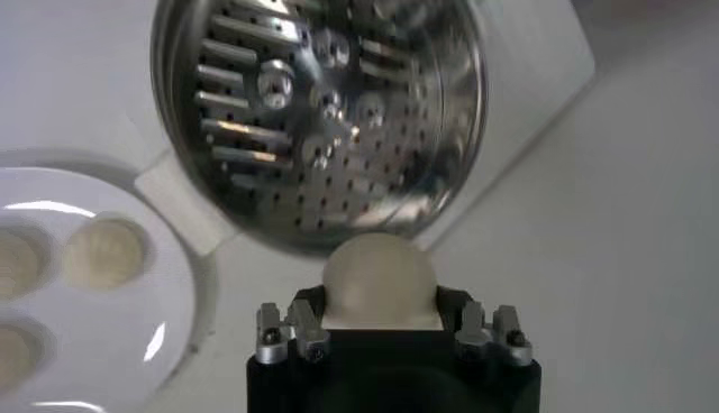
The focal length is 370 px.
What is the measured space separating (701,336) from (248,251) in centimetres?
50.3

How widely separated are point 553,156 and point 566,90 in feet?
0.406

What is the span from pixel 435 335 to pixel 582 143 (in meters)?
0.704

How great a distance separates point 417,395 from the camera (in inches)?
4.92

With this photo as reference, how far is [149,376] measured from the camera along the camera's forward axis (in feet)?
1.595

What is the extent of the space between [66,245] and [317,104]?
1.130ft

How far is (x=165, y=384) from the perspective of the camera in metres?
0.498

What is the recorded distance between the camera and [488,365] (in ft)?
0.475

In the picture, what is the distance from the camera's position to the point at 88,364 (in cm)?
45.6

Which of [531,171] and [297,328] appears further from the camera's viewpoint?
[531,171]

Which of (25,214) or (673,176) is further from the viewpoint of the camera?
(673,176)

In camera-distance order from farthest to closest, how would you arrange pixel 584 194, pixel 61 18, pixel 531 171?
pixel 531 171, pixel 584 194, pixel 61 18

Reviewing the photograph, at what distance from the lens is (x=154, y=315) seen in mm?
469

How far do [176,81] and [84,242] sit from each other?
28.0 centimetres

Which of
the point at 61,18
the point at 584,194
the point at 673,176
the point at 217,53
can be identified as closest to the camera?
the point at 217,53

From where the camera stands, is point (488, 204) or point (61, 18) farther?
point (488, 204)

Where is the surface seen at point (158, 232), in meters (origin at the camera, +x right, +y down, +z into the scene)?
(-0.254, 0.031, 0.455)

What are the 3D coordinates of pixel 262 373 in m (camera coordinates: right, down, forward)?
(-0.038, 0.062, 0.137)

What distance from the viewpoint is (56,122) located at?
41.5 centimetres

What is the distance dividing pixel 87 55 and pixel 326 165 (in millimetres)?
311

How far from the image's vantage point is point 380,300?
0.219 meters

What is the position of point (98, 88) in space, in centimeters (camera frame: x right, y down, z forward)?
(-30.9, -14.0, 42.5)

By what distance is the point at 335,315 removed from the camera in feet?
0.732
